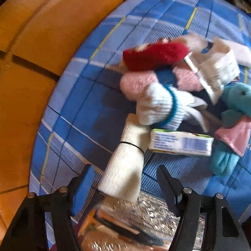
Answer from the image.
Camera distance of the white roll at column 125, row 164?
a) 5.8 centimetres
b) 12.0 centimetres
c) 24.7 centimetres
b
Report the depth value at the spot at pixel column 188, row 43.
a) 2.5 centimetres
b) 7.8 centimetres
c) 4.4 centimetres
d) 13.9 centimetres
d
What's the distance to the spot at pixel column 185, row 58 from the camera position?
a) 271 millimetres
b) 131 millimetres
b
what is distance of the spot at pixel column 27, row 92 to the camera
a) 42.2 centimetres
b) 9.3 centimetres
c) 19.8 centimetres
c
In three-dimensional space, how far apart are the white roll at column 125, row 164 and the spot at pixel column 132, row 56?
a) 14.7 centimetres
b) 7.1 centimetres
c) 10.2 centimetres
a
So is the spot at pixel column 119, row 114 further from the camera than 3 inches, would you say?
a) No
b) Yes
b
